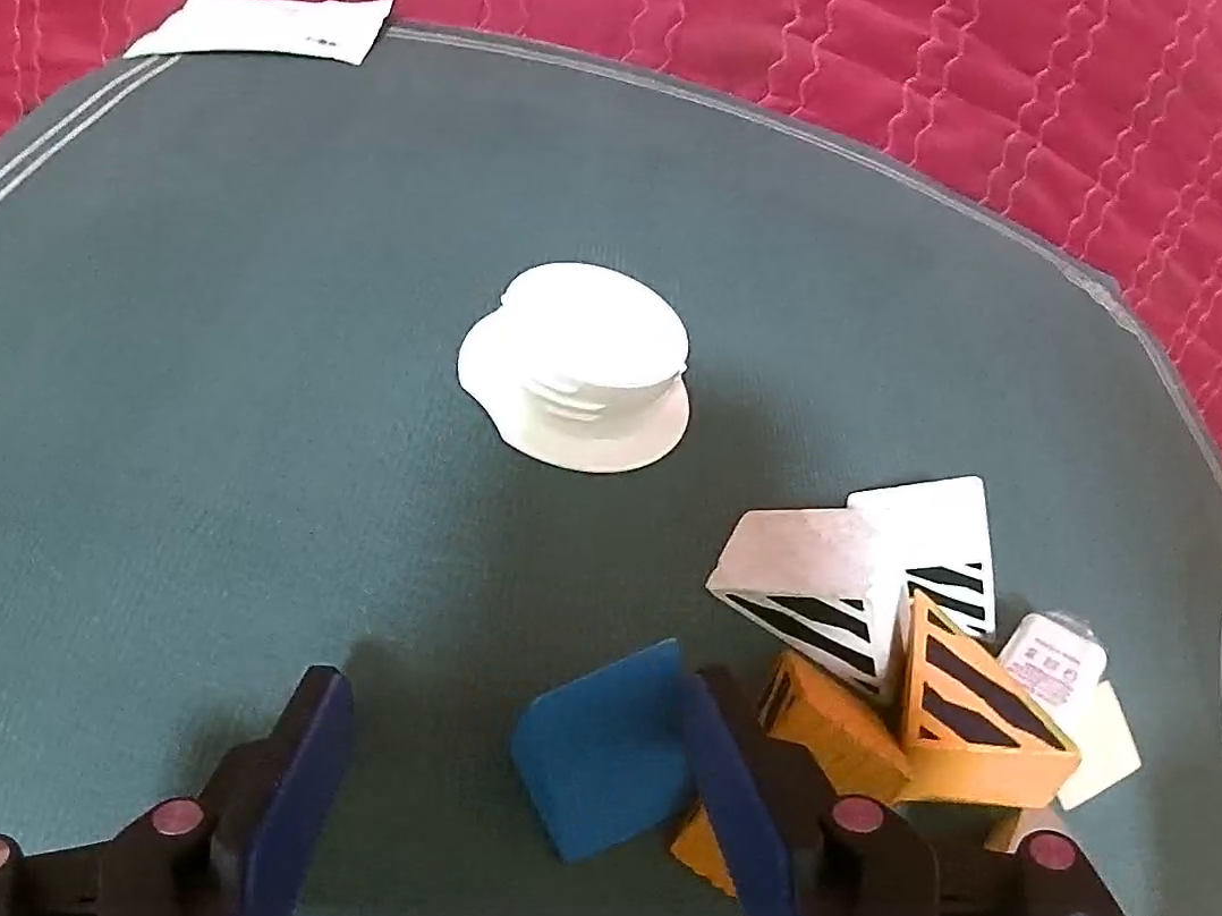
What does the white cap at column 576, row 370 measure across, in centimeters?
About 6.0 centimeters, judging by the image.
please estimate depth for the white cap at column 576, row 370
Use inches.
The white cap at column 576, row 370 sits about 6.4 inches away.
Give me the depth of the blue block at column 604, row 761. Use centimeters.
11.2 centimeters or so.
